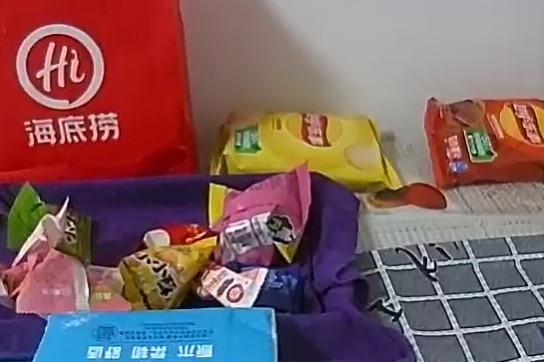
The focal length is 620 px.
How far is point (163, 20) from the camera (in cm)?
52.4
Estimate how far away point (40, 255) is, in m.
0.44
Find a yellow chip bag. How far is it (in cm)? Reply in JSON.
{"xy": [342, 148], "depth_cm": 63.9}
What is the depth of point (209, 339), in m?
0.39
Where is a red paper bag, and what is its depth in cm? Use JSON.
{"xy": [60, 31], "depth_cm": 52.4}
